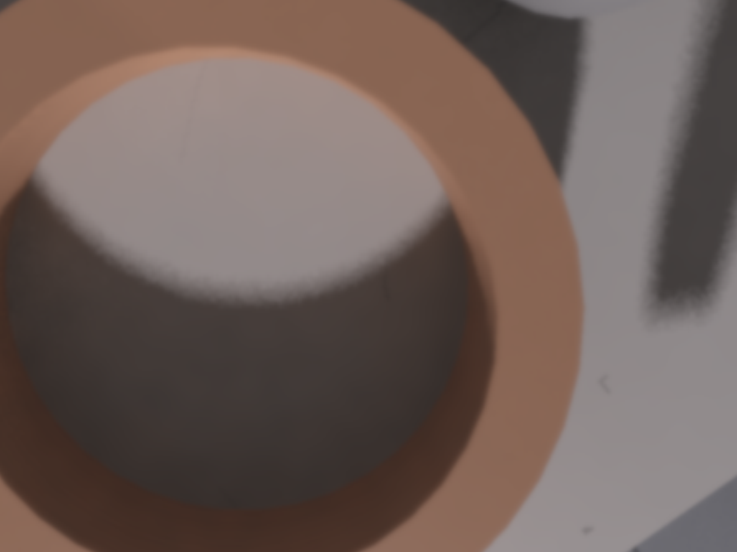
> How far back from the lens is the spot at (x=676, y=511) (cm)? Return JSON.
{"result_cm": 14.7}
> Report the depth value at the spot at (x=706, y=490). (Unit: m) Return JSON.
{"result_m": 0.147}
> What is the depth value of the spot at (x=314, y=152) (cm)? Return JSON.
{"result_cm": 13.2}
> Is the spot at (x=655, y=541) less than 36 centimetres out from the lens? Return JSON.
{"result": true}
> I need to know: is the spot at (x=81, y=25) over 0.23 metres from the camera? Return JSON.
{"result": false}
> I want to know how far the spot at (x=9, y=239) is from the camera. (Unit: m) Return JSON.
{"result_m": 0.132}
